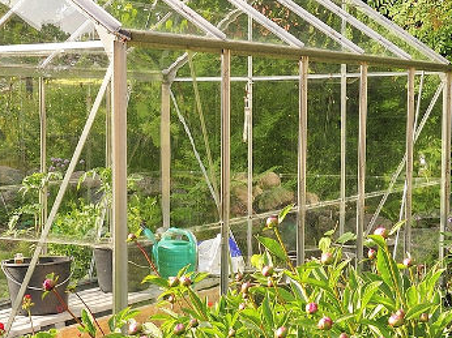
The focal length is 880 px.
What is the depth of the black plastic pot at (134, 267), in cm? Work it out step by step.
Opposite edges: (94, 267), (150, 267)
Actual size ≈ 32.4 cm
Size in the image = 150 - 94 = 56 px
Distance = focal length × actual size / size in the image = 880 × 32.4 / 56 = 509.1 cm
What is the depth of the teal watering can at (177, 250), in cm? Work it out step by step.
Opposite edges: (174, 227), (174, 277)
Actual size ≈ 27.2 cm
Size in the image = 277 - 227 = 50 px
Distance = focal length × actual size / size in the image = 880 × 27.2 / 50 = 478.7 cm
